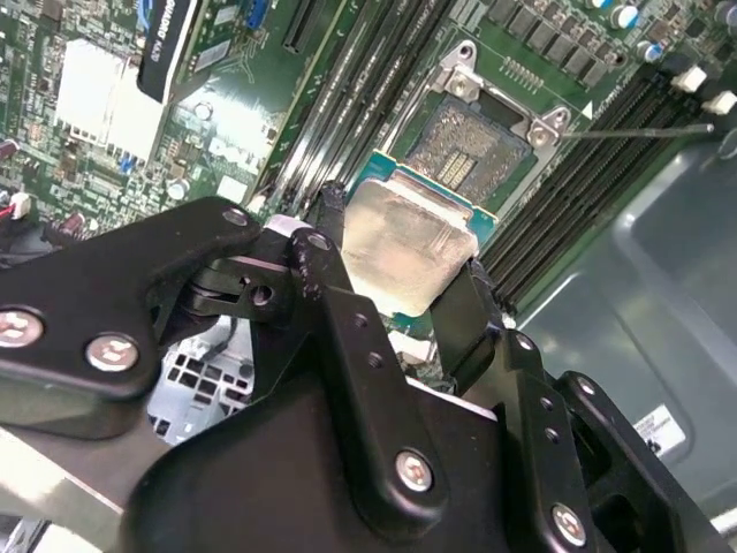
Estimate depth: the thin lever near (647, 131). approx. 8.5 inches
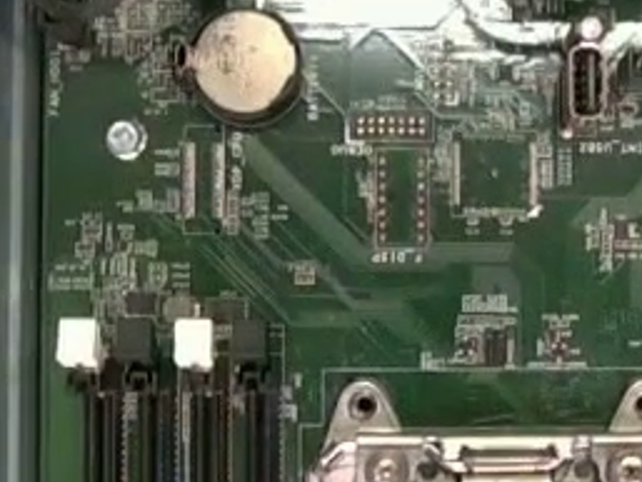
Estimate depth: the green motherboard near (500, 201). approx. 7.7 inches
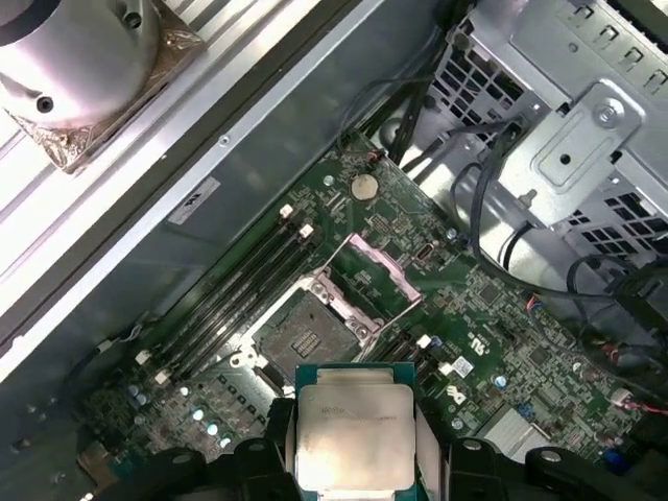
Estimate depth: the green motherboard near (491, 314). approx. 12.1 inches
